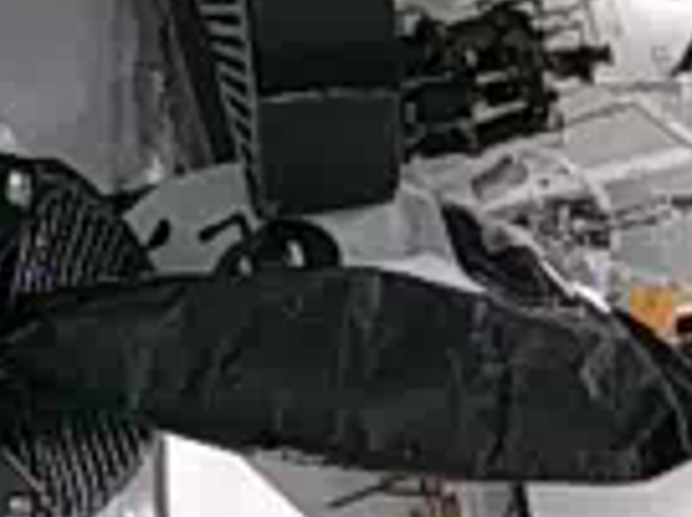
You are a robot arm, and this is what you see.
The camera sees the spot at (351, 493) at a depth of 451.3 centimetres.
The straight-line distance between the spot at (325, 130) and the spot at (38, 53) is 293.0 centimetres.
Of the spot at (351, 156) and the spot at (38, 53), the one sitting further away is the spot at (38, 53).
The z-distance from the camera to the spot at (325, 130) is 17.7 centimetres.
The spot at (433, 28) sits 326.5 centimetres from the camera.
